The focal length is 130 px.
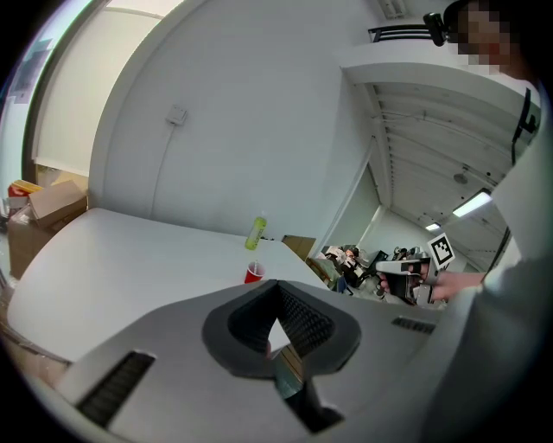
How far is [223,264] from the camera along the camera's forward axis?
48.5cm

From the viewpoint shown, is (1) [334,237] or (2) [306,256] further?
(1) [334,237]

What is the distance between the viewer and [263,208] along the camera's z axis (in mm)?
943

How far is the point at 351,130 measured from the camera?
1.14 meters

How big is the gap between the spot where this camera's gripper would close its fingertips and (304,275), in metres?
0.63

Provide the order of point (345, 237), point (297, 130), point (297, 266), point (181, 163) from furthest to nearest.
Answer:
point (345, 237) → point (297, 130) → point (297, 266) → point (181, 163)

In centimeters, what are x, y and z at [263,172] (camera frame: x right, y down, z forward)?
(-9.3, -30.6, 80.4)

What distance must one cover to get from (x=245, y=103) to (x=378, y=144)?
219.4cm

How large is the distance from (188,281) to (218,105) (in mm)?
756

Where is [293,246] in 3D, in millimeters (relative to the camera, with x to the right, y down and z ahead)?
(172, 284, 1400)

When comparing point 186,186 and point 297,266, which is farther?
point 297,266

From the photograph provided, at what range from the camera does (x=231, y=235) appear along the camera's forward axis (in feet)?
2.32

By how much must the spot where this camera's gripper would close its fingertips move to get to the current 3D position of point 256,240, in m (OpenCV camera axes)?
(-0.116, 0.048, 0.541)

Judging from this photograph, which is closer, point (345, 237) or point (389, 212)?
point (345, 237)

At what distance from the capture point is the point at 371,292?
3.06 metres

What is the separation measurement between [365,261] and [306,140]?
5432mm

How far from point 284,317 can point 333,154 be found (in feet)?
4.53

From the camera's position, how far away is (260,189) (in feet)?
2.80

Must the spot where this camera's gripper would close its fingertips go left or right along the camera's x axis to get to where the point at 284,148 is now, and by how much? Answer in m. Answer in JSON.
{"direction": "right", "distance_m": 0.040}

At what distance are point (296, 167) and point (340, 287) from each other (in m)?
1.39

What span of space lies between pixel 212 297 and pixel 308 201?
4.054ft

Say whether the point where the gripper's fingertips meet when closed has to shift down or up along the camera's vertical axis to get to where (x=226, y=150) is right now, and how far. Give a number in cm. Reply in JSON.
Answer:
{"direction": "up", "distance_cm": 42.3}

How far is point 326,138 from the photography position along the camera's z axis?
98.3cm

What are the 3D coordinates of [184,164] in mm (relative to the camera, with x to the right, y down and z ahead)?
(-450, -268, 525)

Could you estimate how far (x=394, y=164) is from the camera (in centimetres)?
220.0

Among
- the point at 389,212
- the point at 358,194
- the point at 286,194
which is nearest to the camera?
the point at 286,194

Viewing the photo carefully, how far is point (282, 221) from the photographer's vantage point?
1137 mm
